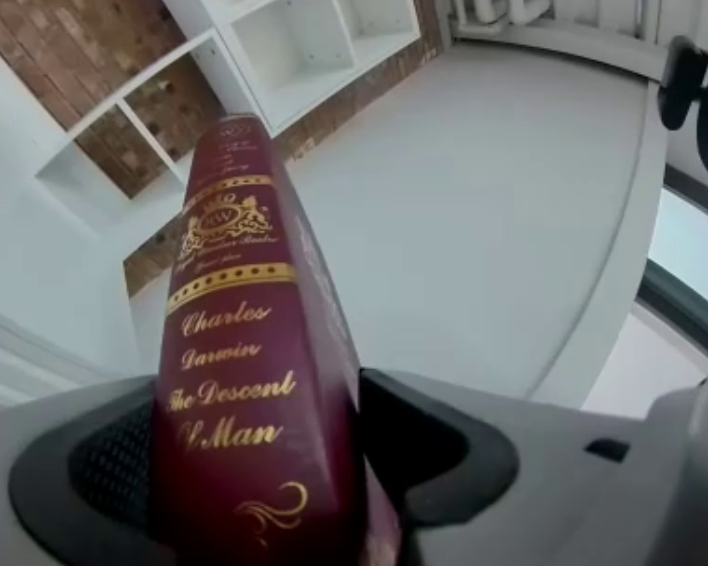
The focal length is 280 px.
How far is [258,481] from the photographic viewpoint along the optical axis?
0.220 ft

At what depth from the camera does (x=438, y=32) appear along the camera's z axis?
1.226 meters

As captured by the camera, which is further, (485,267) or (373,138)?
(373,138)

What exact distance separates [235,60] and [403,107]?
86.4 cm

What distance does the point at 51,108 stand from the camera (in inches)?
14.61

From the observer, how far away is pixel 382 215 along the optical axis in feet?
2.781

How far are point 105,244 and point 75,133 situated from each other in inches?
10.88

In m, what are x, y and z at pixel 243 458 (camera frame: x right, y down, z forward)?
(-0.028, 0.050, 0.069)

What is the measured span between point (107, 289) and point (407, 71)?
1.577 metres

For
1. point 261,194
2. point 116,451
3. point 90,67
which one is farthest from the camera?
point 90,67

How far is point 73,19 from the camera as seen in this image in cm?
27.9

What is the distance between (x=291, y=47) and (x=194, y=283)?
996 millimetres

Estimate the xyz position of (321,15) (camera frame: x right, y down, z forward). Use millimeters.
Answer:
(-43, -723, 565)

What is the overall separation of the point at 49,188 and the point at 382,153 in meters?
1.021

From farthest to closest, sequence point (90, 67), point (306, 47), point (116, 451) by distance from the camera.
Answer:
point (306, 47), point (90, 67), point (116, 451)

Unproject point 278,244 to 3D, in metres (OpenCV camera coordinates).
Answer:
(-0.029, -0.015, 0.107)

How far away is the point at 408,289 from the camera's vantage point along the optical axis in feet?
2.341

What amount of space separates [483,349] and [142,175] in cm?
105.4

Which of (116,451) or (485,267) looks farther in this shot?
(485,267)

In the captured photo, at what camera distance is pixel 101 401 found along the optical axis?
6.4cm

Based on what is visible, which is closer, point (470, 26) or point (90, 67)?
point (90, 67)

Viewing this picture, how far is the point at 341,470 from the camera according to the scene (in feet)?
0.262

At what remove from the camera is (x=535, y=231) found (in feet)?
2.309
